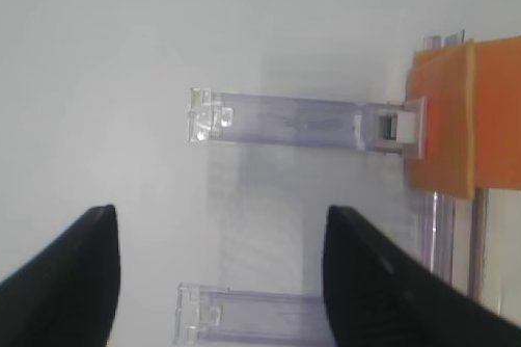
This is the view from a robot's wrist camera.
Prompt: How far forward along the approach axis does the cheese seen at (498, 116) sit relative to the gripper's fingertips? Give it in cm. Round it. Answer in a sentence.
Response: The cheese seen at (498, 116) lies ahead of the gripper tips, along the gripper axis, by 17cm.

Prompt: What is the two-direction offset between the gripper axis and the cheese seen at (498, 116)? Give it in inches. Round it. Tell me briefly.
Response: Go 7in to the right and 2in down.

